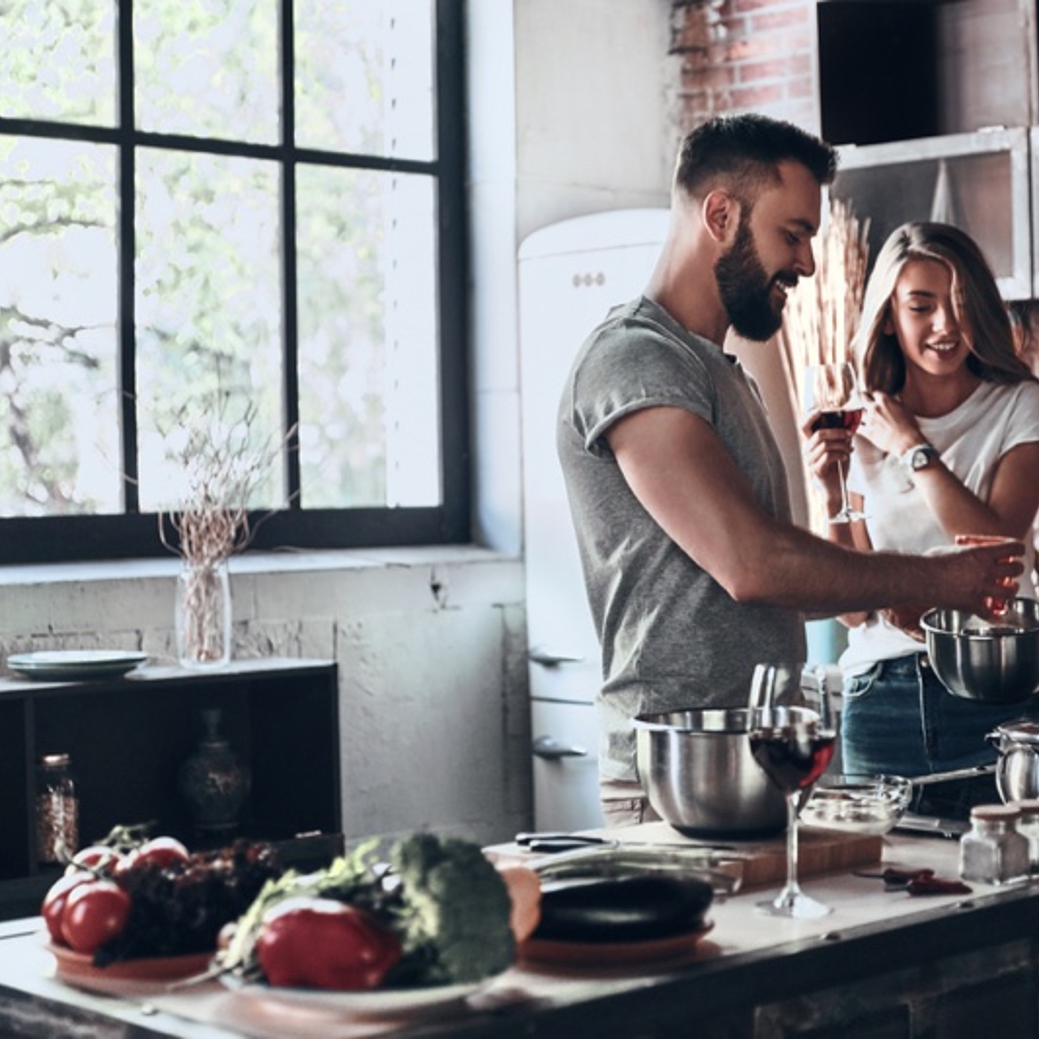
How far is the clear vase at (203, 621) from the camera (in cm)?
478.1
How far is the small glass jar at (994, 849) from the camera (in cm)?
234.2
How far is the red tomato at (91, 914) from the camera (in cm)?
194.8
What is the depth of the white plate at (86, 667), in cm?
439.8
